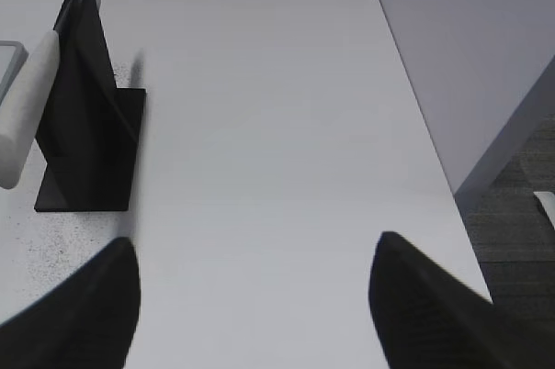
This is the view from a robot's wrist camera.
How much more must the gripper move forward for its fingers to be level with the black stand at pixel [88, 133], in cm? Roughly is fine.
about 27 centimetres
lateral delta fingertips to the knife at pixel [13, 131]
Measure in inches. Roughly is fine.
left: 5 inches
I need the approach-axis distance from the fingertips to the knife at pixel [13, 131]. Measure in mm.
about 147 millimetres
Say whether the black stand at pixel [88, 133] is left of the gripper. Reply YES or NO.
YES
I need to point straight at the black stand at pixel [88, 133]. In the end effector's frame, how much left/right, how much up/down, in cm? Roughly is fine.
left: 14 centimetres and down: 5 centimetres
